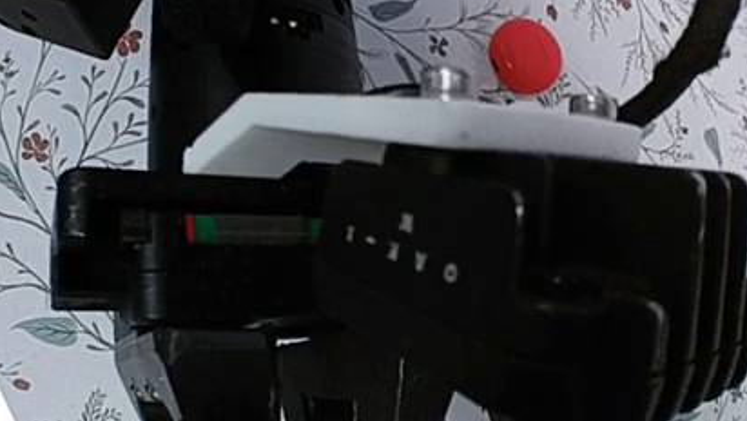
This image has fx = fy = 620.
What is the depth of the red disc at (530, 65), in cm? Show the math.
Real span ≈ 4.7 cm
Opposite edges: (509, 23), (543, 91)
Span in pixels = √((543 - 509)² + (91 - 23)²) = 76 px
Depth = focal length · real span / span in pixels = 620 · 4.7 / 76 = 38.3 cm
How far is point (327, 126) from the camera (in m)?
0.079
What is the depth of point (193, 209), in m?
0.111
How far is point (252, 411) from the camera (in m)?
0.102
